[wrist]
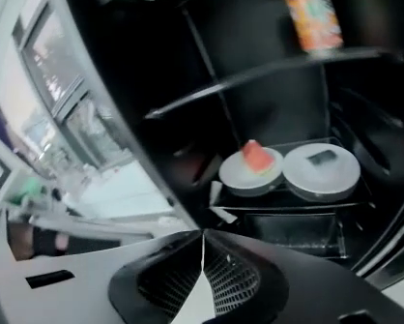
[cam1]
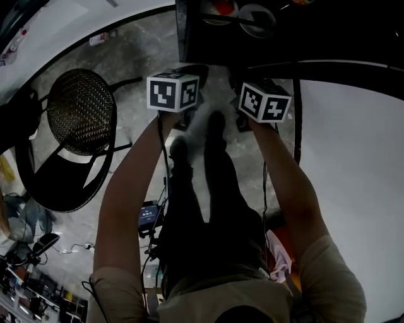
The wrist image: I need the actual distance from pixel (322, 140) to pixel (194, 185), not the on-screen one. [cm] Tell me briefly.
roughly 34 cm
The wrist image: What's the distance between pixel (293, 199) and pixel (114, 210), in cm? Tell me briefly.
Roughly 111 cm.
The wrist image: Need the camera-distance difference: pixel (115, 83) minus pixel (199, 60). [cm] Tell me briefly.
Just about -14 cm.
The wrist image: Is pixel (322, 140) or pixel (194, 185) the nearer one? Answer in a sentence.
Pixel (194, 185) is nearer.
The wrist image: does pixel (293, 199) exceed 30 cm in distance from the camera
No
